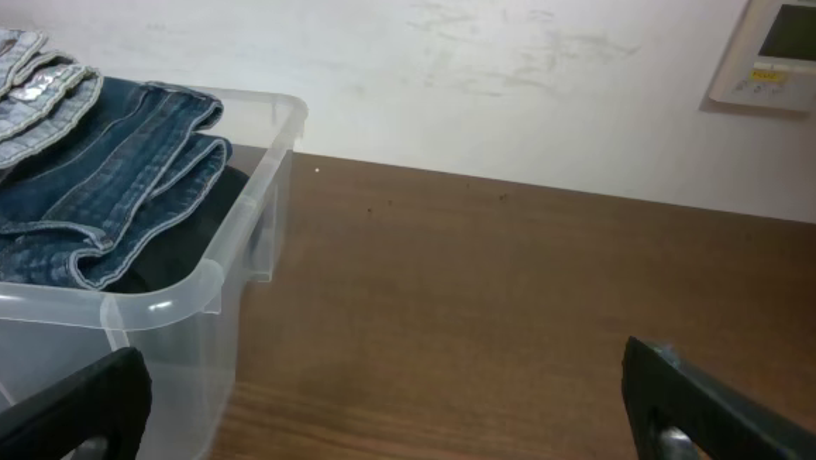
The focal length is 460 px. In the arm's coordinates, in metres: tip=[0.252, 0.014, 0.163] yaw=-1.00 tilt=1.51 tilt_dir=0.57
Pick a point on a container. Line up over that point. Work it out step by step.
Container: pixel (11, 335)
Where the gripper would land: below the picture
Offset right in the picture ≈ -0.138 m
Offset up in the picture ≈ 0.067 m
Picture right, in the arm's axes = (cos(yaw), sin(yaw)) = (cos(-1.00), sin(-1.00)) = (0.540, -0.841)
Picture up, in the arm's axes = (-sin(yaw), cos(yaw)) = (0.841, 0.540)
Move = offset right × picture right + offset up × picture up = -0.138 × (0.540, -0.841) + 0.067 × (0.841, 0.540) = (-0.018, 0.152) m
New position = tip + move = (0.252, 0.014) + (-0.018, 0.152) = (0.234, 0.166) m
Distance to move = √((-0.018)² + 0.152²) = 0.153 m
Lined up to begin with (within 0.02 m)? 0.153 ≥ 0.02, so no
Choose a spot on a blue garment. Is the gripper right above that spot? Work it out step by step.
Blue garment: pixel (58, 232)
Where the gripper would land: below the picture
Offset right in the picture ≈ -0.150 m
Offset up in the picture ≈ 0.124 m
Picture right, in the arm's axes = (cos(yaw), sin(yaw)) = (cos(-1.00), sin(-1.00)) = (0.540, -0.841)
Picture up, in the arm's axes = (-sin(yaw), cos(yaw)) = (0.841, 0.540)
Move = offset right × picture right + offset up × picture up = -0.150 × (0.540, -0.841) + 0.124 × (0.841, 0.540) = (0.023, 0.193) m
New position = tip + move = (0.252, 0.014) + (0.023, 0.193) = (0.275, 0.207) m
Distance to move = √(0.023² + 0.193²) = 0.194 m
Lined up (within 0.02 m)? 0.194 ≥ 0.02, so no
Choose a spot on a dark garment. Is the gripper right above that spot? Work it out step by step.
Dark garment: pixel (165, 263)
Where the gripper would land: below the picture
Offset right in the picture ≈ -0.106 m
Offset up in the picture ≈ 0.139 m
Picture right, in the arm's axes = (cos(yaw), sin(yaw)) = (cos(-1.00), sin(-1.00)) = (0.540, -0.841)
Picture up, in the arm's axes = (-sin(yaw), cos(yaw)) = (0.841, 0.540)
Move = offset right × picture right + offset up × picture up = -0.106 × (0.540, -0.841) + 0.139 × (0.841, 0.540) = (0.060, 0.164) m
New position = tip + move = (0.252, 0.014) + (0.060, 0.164) = (0.312, 0.178) m
Distance to move = √(0.060² + 0.164²) = 0.175 m
Lined up (within 0.02 m)? 0.175 ≥ 0.02, so no
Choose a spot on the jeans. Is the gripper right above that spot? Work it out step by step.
Jeans: pixel (9, 93)
Where the gripper would land: below the picture
Offset right in the picture ≈ -0.220 m
Offset up in the picture ≈ 0.204 m
Picture right, in the arm's axes = (cos(yaw), sin(yaw)) = (cos(-1.00), sin(-1.00)) = (0.540, -0.841)
Picture up, in the arm's axes = (-sin(yaw), cos(yaw)) = (0.841, 0.540)
Move = offset right × picture right + offset up × picture up = -0.220 × (0.540, -0.841) + 0.204 × (0.841, 0.540) = (0.053, 0.295) m
New position = tip + move = (0.252, 0.014) + (0.053, 0.295) = (0.305, 0.309) m
Distance to move = √(0.053² + 0.295²) = 0.300 m
Lined up (within 0.02 m)? 0.300 ≥ 0.02, so no
